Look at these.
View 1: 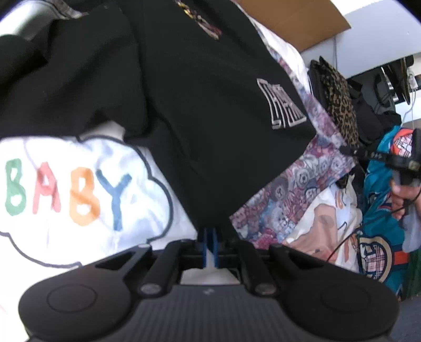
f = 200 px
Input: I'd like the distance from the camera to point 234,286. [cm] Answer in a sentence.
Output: Point 234,286 sits 6.1 cm from the camera.
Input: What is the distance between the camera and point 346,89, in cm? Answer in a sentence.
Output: Looking through the camera, point 346,89 is about 41.3 cm away.
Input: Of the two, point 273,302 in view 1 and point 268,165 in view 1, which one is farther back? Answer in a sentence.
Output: Between point 268,165 in view 1 and point 273,302 in view 1, the one that lies farther from the camera is point 268,165 in view 1.
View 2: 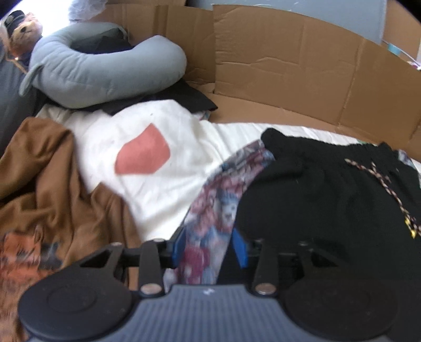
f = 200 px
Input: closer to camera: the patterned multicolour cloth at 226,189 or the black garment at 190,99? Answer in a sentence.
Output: For the patterned multicolour cloth at 226,189 versus the black garment at 190,99, closer to the camera is the patterned multicolour cloth.
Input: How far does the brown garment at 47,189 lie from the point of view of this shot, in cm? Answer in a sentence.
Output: The camera is separated from the brown garment at 47,189 by 16.0 cm.
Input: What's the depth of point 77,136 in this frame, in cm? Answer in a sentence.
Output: The z-distance from the camera to point 77,136 is 21.4 cm.
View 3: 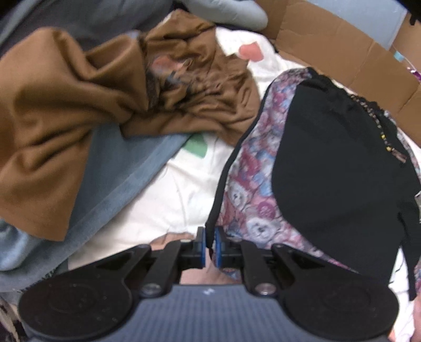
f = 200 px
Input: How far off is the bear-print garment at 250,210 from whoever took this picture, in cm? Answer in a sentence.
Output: The bear-print garment at 250,210 is at a depth of 23.5 cm.
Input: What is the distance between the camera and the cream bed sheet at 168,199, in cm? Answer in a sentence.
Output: The depth at the cream bed sheet at 168,199 is 23.0 cm.
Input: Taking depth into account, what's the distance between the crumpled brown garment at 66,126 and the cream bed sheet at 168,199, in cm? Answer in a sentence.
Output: The segment joining the crumpled brown garment at 66,126 and the cream bed sheet at 168,199 has a length of 14.4 cm.
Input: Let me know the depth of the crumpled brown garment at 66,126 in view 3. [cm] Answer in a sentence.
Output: Measured from the camera, the crumpled brown garment at 66,126 in view 3 is 13.2 cm away.
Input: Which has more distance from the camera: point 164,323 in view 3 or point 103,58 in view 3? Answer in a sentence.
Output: Checking point 103,58 in view 3 against point 164,323 in view 3, the farther from the camera turns out to be point 103,58 in view 3.
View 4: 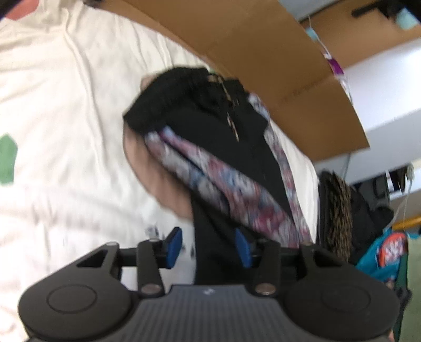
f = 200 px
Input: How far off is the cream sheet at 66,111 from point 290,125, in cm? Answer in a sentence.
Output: The real-world distance between point 290,125 and the cream sheet at 66,111 is approximately 49.3 cm.
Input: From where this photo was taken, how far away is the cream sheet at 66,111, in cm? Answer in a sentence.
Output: Seen from the camera, the cream sheet at 66,111 lies at a depth of 15.3 cm.
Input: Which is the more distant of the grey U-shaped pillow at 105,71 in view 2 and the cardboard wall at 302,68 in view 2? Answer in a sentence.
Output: Looking at the grey U-shaped pillow at 105,71 in view 2 and the cardboard wall at 302,68 in view 2, the one further back is the cardboard wall.
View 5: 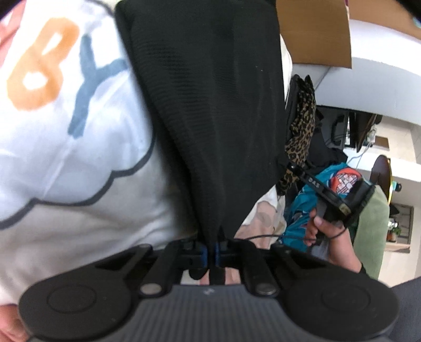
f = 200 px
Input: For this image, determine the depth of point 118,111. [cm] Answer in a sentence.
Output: The distance between the camera and point 118,111 comes out to 8.7 cm.
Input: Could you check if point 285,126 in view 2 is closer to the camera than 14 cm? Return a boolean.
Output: false
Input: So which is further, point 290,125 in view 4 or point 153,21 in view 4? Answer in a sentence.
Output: From the camera's viewpoint, the farther of point 290,125 in view 4 and point 153,21 in view 4 is point 290,125 in view 4.
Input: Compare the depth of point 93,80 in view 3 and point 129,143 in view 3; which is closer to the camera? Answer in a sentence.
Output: Comparing point 93,80 in view 3 and point 129,143 in view 3, the smaller distance from the camera belongs to point 93,80 in view 3.
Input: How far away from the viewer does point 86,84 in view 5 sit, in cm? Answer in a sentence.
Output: The depth at point 86,84 in view 5 is 6.8 cm.
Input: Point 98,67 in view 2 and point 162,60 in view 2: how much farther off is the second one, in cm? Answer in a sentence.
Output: The depth offset of point 162,60 in view 2 relative to point 98,67 in view 2 is 6.1 cm.
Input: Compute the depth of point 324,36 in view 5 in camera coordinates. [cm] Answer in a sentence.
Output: Seen from the camera, point 324,36 in view 5 lies at a depth of 32.7 cm.
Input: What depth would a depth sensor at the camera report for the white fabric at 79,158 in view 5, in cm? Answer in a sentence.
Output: The camera is separated from the white fabric at 79,158 in view 5 by 7.4 cm.
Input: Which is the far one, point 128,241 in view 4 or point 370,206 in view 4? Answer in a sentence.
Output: Between point 128,241 in view 4 and point 370,206 in view 4, the more distant from the lens is point 370,206 in view 4.
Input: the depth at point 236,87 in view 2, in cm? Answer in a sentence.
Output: The range from the camera to point 236,87 in view 2 is 40.6 cm.
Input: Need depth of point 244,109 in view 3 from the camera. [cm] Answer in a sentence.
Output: Relative to the camera, point 244,109 in view 3 sits at a depth of 27.6 cm.
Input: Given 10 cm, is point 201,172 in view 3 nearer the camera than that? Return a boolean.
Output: false
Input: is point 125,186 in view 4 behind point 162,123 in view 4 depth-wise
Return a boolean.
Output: false
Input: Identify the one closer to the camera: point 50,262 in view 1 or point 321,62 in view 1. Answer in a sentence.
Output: Looking at point 50,262 in view 1 and point 321,62 in view 1, the camera sits closer to point 50,262 in view 1.
